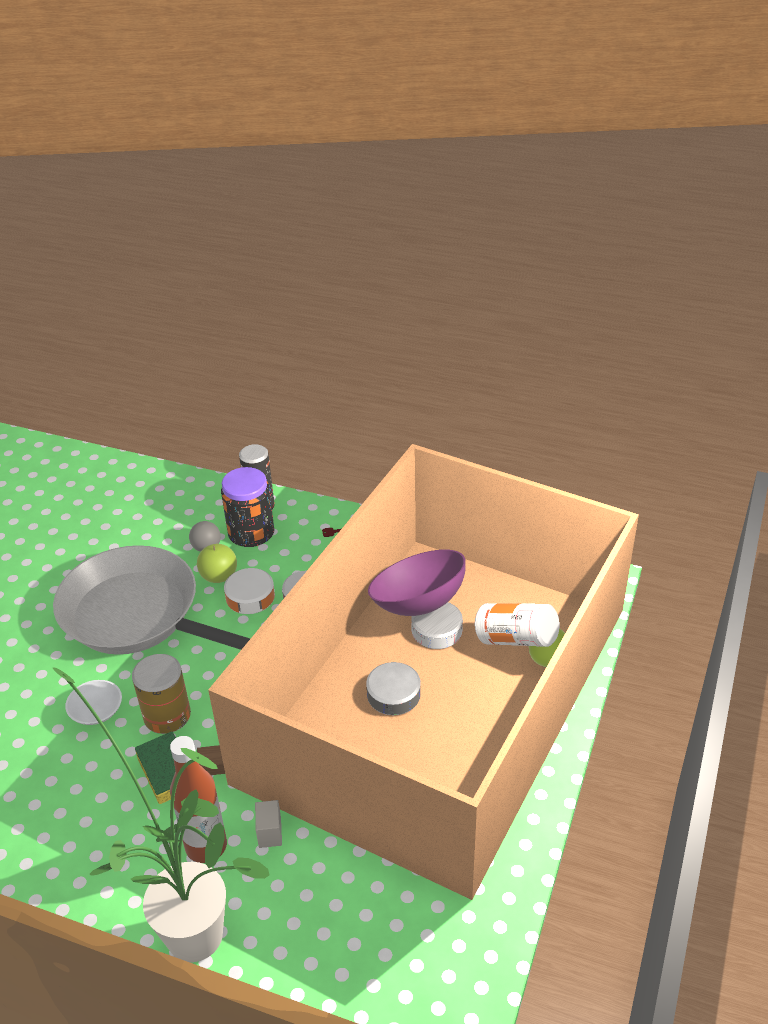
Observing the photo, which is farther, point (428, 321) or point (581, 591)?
point (428, 321)

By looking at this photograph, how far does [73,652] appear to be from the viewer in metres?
1.866

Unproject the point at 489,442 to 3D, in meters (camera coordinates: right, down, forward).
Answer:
(0.305, -0.201, 3.243)

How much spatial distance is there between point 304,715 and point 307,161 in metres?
3.441

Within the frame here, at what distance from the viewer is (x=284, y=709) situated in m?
1.741

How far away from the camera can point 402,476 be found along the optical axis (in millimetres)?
1885

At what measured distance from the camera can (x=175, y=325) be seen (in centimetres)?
376.0

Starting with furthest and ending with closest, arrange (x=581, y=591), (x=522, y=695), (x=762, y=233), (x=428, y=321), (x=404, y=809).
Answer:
(x=762, y=233), (x=428, y=321), (x=581, y=591), (x=522, y=695), (x=404, y=809)

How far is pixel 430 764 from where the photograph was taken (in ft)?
5.500

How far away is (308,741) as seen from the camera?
57.85 inches

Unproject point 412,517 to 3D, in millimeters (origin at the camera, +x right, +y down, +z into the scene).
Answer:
(51, 10, 1987)

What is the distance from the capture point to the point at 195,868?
1456 millimetres

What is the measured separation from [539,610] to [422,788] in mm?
420

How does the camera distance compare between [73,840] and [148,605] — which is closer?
[73,840]

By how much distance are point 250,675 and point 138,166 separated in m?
3.622

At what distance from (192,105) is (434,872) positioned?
155.65 inches

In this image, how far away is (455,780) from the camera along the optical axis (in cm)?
165.4

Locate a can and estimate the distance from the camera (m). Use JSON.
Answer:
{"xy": [161, 693], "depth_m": 1.669}
